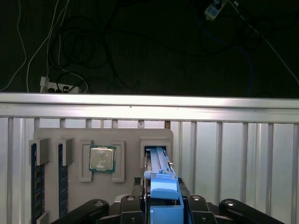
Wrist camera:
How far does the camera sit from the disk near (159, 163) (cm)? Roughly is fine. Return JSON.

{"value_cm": 18}

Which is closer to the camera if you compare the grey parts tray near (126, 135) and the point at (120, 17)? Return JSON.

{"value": "grey parts tray near (126, 135)"}

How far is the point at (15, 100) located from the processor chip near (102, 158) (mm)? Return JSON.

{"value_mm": 161}

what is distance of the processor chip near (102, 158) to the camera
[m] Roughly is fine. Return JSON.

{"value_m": 0.26}

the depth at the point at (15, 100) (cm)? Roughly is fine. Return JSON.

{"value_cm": 28}

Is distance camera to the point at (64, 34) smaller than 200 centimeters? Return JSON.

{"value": true}

